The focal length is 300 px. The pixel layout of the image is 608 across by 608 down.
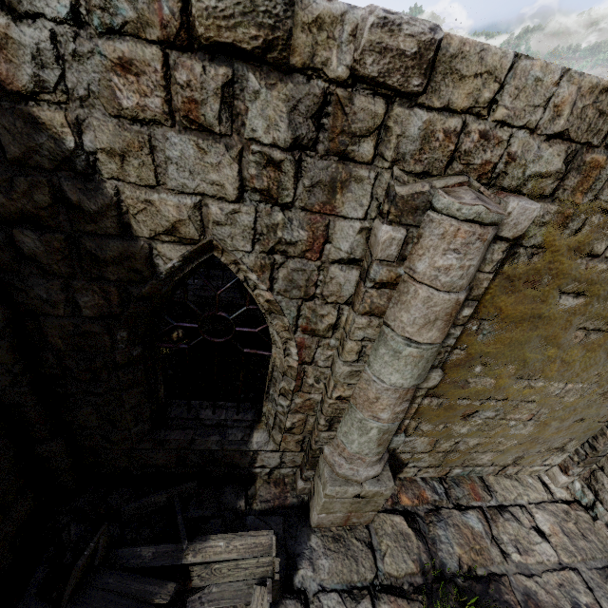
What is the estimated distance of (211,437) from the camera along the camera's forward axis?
4555mm

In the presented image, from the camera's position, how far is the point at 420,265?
8.91 ft

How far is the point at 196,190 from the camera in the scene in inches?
100.0

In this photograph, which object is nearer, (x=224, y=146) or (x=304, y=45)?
(x=304, y=45)

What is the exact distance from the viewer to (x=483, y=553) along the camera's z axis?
488 centimetres

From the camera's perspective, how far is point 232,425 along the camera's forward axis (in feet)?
15.4

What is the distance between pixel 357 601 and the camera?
162 inches

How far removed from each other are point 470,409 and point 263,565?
3.65 meters

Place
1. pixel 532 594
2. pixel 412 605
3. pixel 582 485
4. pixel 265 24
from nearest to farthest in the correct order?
pixel 265 24, pixel 412 605, pixel 532 594, pixel 582 485

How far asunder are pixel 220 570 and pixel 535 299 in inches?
204

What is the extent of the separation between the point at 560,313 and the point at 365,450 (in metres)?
2.97

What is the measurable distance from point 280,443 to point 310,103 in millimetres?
4364

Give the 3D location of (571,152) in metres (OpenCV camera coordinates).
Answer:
(2.35, -1.33, 2.67)

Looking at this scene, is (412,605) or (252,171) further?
(412,605)

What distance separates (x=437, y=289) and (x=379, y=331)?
814 mm

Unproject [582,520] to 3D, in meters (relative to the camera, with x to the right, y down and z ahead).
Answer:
(5.20, 4.03, 5.66)

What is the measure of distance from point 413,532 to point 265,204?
5.55m

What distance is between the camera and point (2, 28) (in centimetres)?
190

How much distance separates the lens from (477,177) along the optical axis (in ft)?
8.87

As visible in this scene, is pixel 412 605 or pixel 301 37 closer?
pixel 301 37

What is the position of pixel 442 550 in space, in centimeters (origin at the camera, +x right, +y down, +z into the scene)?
(219, 390, 481)

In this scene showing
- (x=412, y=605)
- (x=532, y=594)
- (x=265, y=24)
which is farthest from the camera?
(x=532, y=594)

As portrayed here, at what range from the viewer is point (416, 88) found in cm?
225
